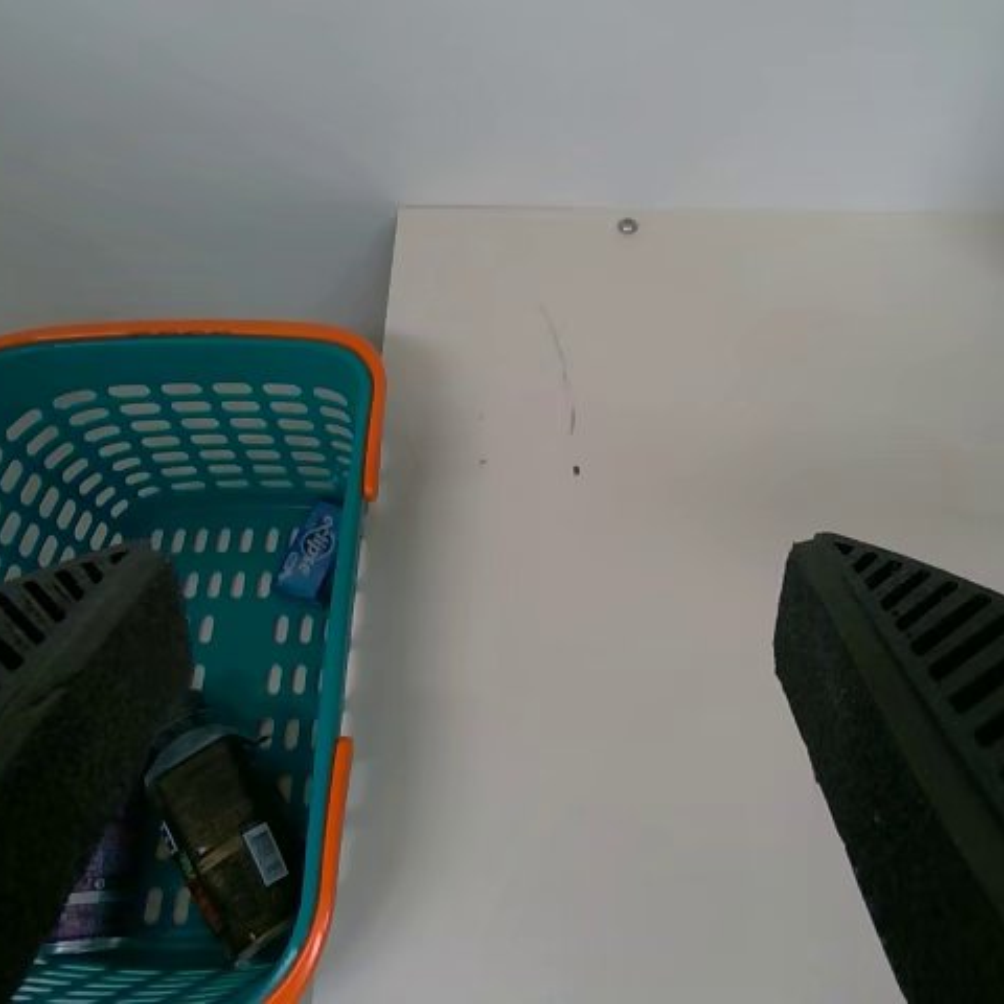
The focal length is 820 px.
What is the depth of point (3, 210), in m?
0.604
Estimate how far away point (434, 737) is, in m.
0.433
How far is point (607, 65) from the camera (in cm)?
51.1
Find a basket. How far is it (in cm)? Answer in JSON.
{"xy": [335, 645], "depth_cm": 39.4}
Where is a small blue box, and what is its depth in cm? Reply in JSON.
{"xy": [310, 553], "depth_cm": 60.9}
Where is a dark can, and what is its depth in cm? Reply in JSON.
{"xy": [226, 839], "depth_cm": 47.4}
